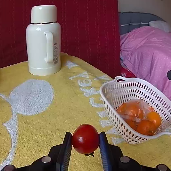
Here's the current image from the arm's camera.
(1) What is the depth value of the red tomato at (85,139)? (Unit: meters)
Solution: Depth: 0.104 m.
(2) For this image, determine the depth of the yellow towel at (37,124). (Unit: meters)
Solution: The depth is 0.253 m.
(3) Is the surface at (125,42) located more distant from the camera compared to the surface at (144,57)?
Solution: Yes
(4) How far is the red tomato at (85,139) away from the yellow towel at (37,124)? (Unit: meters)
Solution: Somewhere around 0.186 m.
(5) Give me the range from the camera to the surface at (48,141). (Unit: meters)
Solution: 0.223 m.
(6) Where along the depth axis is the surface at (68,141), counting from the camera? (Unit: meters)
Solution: Approximately 0.096 m.
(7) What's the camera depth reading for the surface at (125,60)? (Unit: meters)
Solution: Roughly 1.335 m from the viewpoint.
